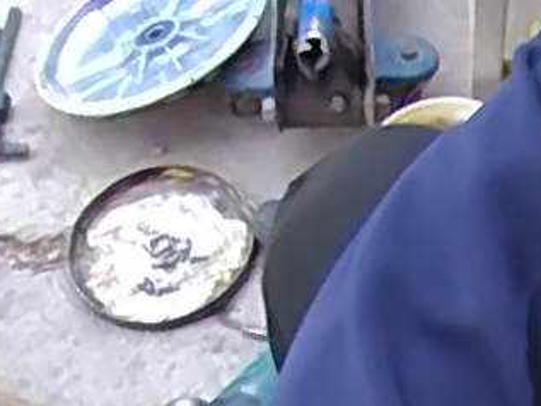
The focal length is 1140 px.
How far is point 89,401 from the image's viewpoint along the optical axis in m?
0.854

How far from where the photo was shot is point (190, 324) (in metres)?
0.877

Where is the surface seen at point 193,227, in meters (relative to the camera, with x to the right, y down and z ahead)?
(-0.061, 0.019, 0.927)

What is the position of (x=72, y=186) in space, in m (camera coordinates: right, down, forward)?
(-0.165, -0.014, 0.973)

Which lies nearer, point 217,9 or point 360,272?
point 360,272

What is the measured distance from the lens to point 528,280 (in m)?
0.339

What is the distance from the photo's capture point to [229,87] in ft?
3.119

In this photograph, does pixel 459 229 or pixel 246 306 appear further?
pixel 246 306

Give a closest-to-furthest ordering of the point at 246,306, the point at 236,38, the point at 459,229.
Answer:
the point at 459,229 → the point at 246,306 → the point at 236,38

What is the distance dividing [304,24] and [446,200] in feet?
1.801

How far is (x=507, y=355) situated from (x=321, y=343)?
0.056 meters

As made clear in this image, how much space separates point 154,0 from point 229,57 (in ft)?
0.490

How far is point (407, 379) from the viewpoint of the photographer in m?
0.324

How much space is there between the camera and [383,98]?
0.916 metres

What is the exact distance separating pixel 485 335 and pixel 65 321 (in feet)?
1.998

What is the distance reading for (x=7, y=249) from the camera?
3.088 ft

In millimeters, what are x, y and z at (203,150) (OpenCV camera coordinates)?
(-55, -43, 955)

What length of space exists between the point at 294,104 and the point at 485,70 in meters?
0.154

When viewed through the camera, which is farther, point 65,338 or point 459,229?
point 65,338

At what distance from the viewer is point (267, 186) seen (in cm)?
92.4

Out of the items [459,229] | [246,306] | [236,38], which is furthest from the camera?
[236,38]

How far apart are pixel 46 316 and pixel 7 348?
3.7 cm

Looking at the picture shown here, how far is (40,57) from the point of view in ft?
3.470
